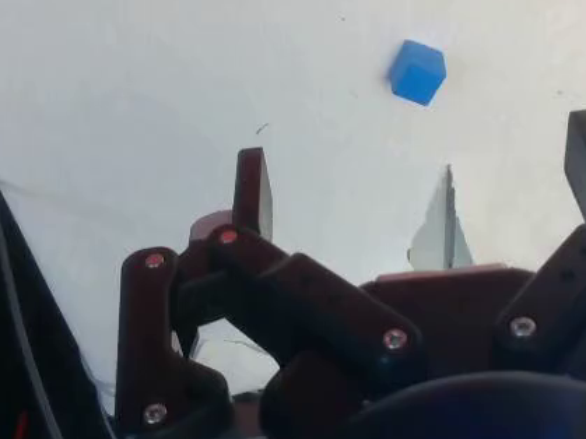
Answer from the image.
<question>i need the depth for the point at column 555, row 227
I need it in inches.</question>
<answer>Approximately 28.9 in.</answer>
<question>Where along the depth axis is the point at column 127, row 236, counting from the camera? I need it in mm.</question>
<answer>Around 765 mm.</answer>
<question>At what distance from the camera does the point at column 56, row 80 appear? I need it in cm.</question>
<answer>The camera is 64.5 cm from the point at column 56, row 80.</answer>
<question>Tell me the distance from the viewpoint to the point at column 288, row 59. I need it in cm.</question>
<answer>Its depth is about 62.4 cm.</answer>
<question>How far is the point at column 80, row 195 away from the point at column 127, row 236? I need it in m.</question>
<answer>Around 0.060 m, point to point.</answer>
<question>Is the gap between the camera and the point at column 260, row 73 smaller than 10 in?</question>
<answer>Nope</answer>
